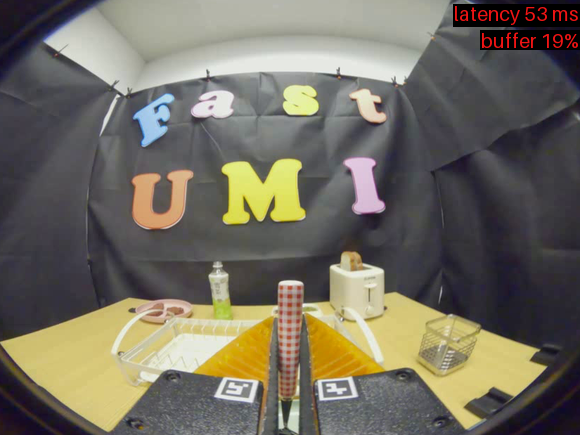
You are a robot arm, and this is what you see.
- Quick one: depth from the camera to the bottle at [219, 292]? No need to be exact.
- ~626 mm
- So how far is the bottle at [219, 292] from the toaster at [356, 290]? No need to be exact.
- ~406 mm
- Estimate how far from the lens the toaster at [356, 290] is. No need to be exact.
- ~590 mm
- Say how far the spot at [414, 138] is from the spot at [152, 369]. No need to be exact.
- ~1500 mm
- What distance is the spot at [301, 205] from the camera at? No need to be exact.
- ~1001 mm
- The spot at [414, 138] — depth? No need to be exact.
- ~1094 mm
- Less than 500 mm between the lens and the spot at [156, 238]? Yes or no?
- no
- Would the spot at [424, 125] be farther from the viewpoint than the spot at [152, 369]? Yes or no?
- yes
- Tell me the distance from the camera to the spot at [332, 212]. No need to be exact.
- ~1000 mm
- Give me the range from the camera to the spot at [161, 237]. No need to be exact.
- ~892 mm
